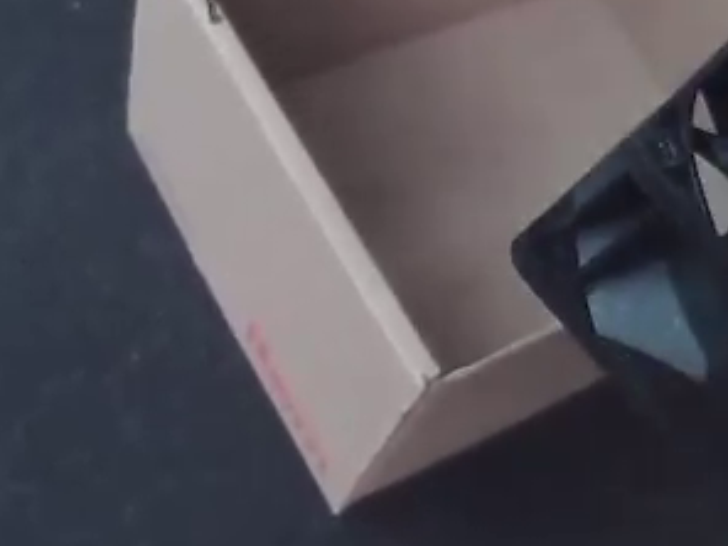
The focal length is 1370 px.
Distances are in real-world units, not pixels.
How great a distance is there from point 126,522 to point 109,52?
145 mm

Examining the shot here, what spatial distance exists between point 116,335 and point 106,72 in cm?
8.5

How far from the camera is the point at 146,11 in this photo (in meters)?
0.327

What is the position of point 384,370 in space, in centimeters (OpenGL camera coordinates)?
(0.4, -2.0, -28.4)

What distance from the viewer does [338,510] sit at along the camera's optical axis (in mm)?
347

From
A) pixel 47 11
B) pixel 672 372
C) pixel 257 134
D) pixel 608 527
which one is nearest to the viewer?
pixel 672 372

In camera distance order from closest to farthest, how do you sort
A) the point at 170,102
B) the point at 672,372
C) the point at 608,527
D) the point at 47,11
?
the point at 672,372 → the point at 170,102 → the point at 608,527 → the point at 47,11

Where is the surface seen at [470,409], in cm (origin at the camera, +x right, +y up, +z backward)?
(2.5, -3.2, -31.7)

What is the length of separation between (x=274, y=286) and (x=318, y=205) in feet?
0.149

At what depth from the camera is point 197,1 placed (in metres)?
0.301

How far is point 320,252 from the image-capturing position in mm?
289

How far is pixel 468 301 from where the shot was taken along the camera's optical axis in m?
0.384

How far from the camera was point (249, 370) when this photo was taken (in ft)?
1.189

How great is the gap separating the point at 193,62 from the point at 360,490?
114 millimetres

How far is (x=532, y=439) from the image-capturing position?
37.2cm

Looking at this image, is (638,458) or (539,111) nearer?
(638,458)

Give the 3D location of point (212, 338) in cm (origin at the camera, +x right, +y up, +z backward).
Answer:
(-4.1, -1.8, -36.4)

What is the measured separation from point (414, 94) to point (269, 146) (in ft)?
0.419

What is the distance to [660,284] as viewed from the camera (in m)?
0.218

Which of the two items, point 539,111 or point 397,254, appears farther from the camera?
point 539,111

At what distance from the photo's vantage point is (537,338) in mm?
286

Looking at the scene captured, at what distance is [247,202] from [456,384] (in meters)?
0.071

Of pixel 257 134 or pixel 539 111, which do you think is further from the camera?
pixel 539 111
